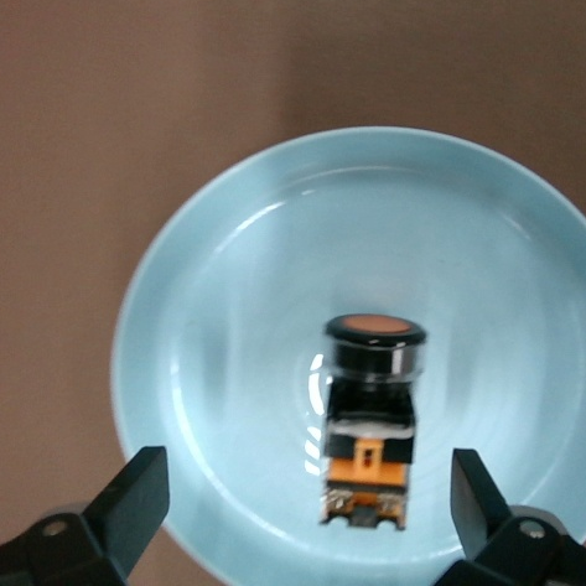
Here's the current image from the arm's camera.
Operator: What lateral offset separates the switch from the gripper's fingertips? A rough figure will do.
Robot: right: 2 centimetres
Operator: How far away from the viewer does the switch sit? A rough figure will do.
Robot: roughly 15 centimetres
